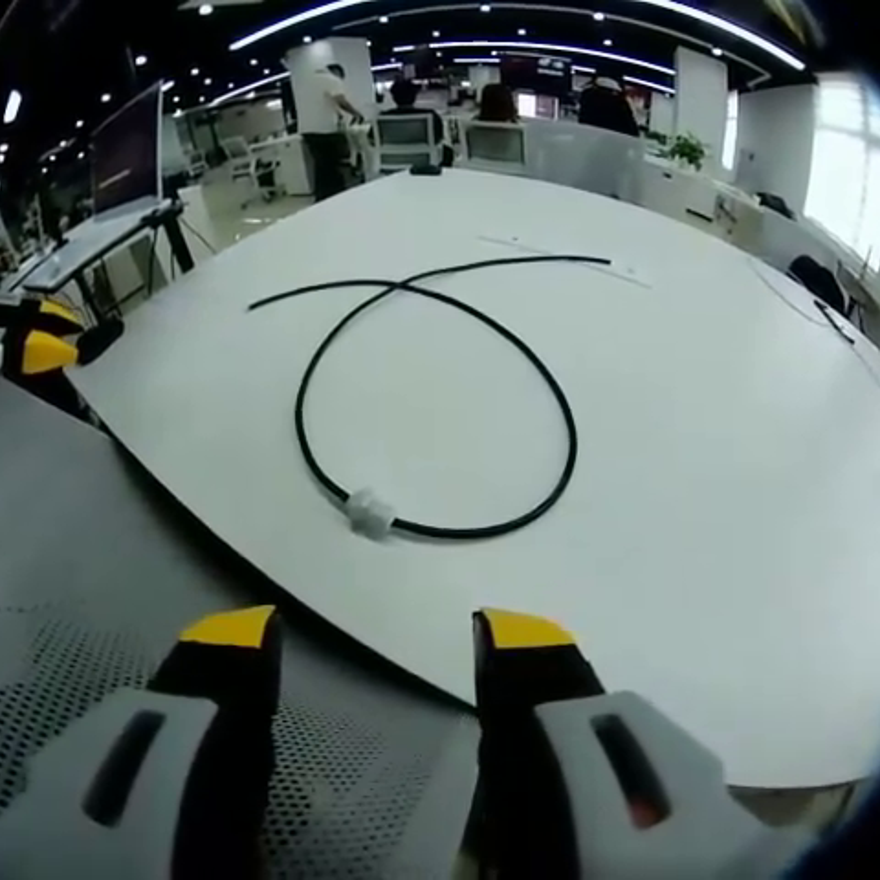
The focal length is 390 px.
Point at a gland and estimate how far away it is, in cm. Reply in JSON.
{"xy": [369, 516], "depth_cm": 24.8}
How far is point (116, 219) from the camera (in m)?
0.573
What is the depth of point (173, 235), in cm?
68.9
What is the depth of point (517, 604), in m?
0.213
